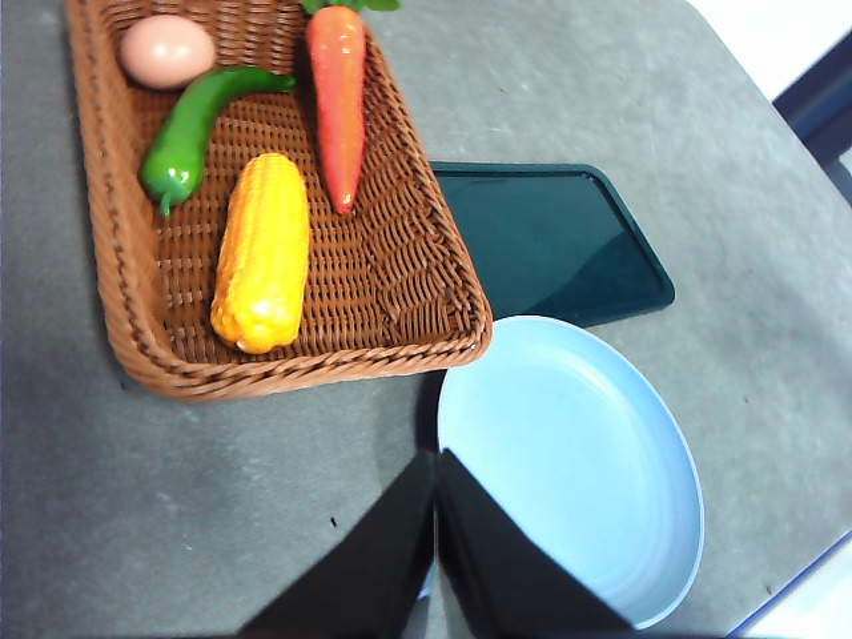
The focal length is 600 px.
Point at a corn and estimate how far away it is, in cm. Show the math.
Location: (265, 249)
Edges: (222, 247), (309, 260)
Span in pixels = sqrt((309 - 222)**2 + (260 - 247)**2) = 88 px
Actual span ~ 4.6 cm
Depth = focal length * actual span / span in pixels = 600 * 4.6 / 88 = 31.4 cm
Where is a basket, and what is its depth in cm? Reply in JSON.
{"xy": [400, 266], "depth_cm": 39.1}
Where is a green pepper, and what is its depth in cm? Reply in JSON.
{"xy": [193, 127], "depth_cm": 36.0}
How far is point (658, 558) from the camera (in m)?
0.391
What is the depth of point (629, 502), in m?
0.415
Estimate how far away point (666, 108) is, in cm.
77.7
